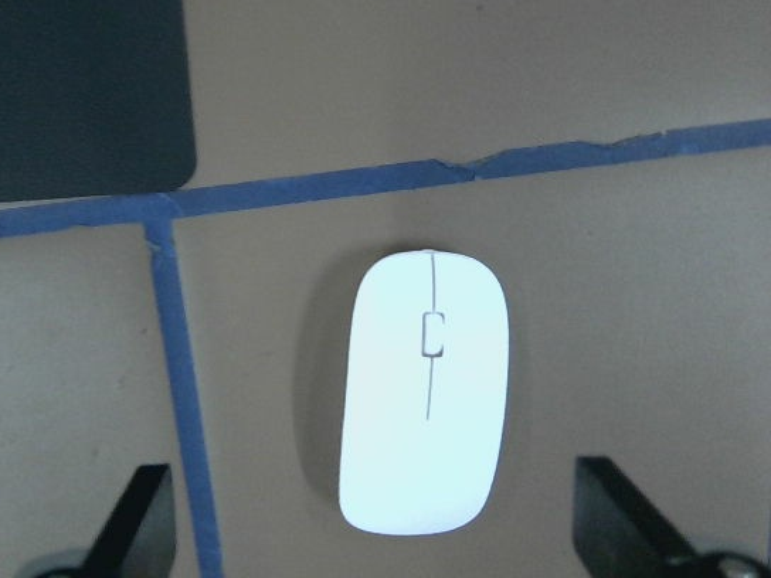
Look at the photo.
Question: What's the sideways correction so the jaws line up with the mouse at (428, 333)? Give it in inches.
Answer: right 1.0

Question: How far should the end effector advance along its axis to be level with the mouse at (428, 333)? Give it in inches.
Answer: 2.6

Question: Teleop question: on the wrist feed, do I drive up or down to aim at the mouse at (428, 333)?
Answer: up

